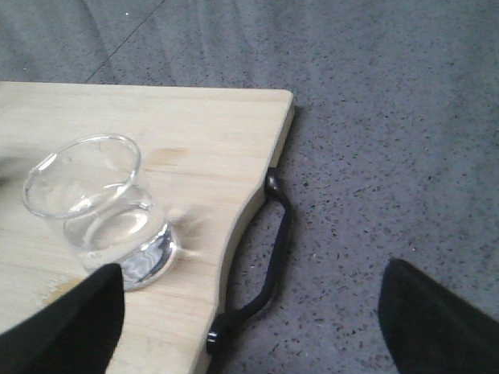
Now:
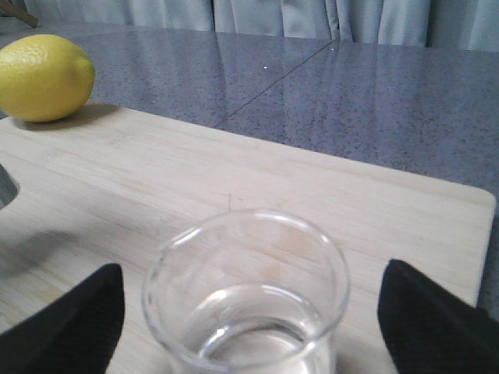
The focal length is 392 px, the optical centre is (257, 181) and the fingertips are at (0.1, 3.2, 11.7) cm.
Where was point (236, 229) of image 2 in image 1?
[82, 154]
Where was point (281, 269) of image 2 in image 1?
[146, 176]
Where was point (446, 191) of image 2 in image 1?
[259, 96]
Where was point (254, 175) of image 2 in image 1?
[120, 117]
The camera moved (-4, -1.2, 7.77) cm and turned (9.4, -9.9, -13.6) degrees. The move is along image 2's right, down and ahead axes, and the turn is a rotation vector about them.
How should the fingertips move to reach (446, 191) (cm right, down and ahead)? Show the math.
In image 1: (259, 96)
Lens distortion: small
Without the rotation = (259, 96) rotated by (-9.4, 9.9, 13.6) degrees = (339, 171)
Disparity in x = 339 - 446 = -107 px
Pixels from centre = 339 - 257 = 82 px
Depth = (focal length · move right - pixels from centre · move ahead) / disparity = (392 · (-4) - 82 · 7.77) / (-107) = (-1568 - 637.14) / (-107) = -2205.14 / (-107) = 20.6 cm
Right of the camera = (x - centre x) · depth / focal length = (446 - 257) · 20.6 / 392 = 9.9 cm
Down from the camera = (y - centre y) · depth / focal length = (191 - 181) · 20.6 / 392 = 0.5 cm
Offset = (right, down, depth) - fingertips = (9.9, 0.5, 20.6) - (0.1, 3.2, 11.7) = (9.8, -2.7, 8.9) cm
If I closed now, would that point be between the fingertips? no
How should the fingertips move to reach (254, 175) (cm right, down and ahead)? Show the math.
In image 1: (120, 117)
Lens distortion: small
Without the rotation = (120, 117) rotated by (-9.4, 9.9, 13.6) degrees = (204, 162)
Disparity in x = 204 - 254 = -50 px
Pixels from centre = 204 - 257 = -53 px
Depth = (focal length · move right - pixels from centre · move ahead) / disparity = (392 · (-4) - (-53) · 7.77) / (-50) = (-1568 - (-411.81)) / (-50) = -1156.19 / (-50) = 23.1 cm
Right of the camera = (x - centre x) · depth / focal length = (254 - 257) · 23.1 / 392 = -0.2 cm
Down from the camera = (y - centre y) · depth / focal length = (175 - 181) · 23.1 / 392 = -0.4 cm
Offset = (right, down, depth) - fingertips = (-0.2, -0.4, 23.1) - (0.1, 3.2, 11.7) = (-0.3, -3.6, 11.4) cm
If I closed now, would that point be between the fingertips? no
